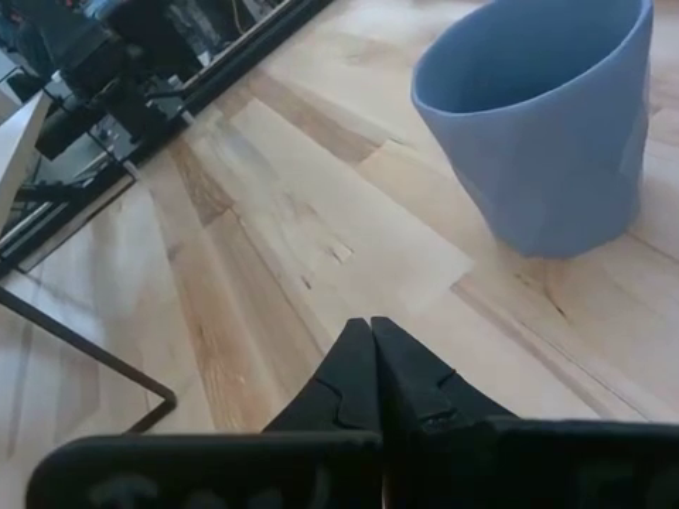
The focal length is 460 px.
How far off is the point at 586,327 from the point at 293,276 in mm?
181

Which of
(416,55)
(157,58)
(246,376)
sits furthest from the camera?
(157,58)

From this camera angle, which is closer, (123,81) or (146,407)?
(146,407)

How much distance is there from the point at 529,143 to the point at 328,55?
1.382ft

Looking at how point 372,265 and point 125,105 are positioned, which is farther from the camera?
point 125,105

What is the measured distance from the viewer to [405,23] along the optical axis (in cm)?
48.6

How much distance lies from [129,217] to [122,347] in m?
0.219

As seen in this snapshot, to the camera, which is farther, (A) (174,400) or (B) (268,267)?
(B) (268,267)

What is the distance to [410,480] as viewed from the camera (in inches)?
2.75

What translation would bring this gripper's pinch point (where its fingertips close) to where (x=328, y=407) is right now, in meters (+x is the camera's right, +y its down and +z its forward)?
(-0.006, 0.002, -0.046)

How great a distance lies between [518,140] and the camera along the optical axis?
171 mm

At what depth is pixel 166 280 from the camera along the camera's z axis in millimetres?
400

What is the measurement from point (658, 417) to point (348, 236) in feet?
0.645

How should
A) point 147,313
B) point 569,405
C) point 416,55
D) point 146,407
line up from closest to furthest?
point 569,405 → point 146,407 → point 147,313 → point 416,55

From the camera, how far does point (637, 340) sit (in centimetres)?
18.7

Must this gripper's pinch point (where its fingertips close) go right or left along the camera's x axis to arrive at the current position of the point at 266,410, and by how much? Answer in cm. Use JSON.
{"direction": "left", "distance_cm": 4.6}

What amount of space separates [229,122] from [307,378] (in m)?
0.403

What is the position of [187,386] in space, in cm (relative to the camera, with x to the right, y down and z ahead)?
(-10.2, 8.8, 30.0)

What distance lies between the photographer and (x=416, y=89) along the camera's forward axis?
7.87 inches

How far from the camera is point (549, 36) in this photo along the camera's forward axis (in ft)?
0.696

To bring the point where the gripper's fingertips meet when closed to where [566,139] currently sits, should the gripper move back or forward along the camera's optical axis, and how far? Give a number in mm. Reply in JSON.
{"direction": "forward", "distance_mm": 61}

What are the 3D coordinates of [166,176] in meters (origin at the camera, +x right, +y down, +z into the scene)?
(-0.217, -0.098, 0.560)

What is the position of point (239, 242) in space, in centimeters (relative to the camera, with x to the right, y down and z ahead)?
(-8.4, -1.0, 37.9)

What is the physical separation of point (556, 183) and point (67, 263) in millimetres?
553

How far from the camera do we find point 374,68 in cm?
45.6

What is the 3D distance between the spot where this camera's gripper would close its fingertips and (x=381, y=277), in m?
0.168

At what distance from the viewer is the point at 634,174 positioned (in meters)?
0.200
